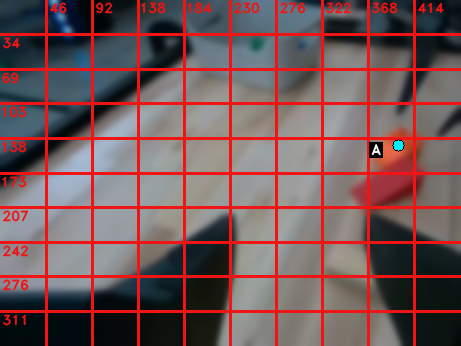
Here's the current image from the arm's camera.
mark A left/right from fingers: right 120 millimetres
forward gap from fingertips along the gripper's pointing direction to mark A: 216 millimetres
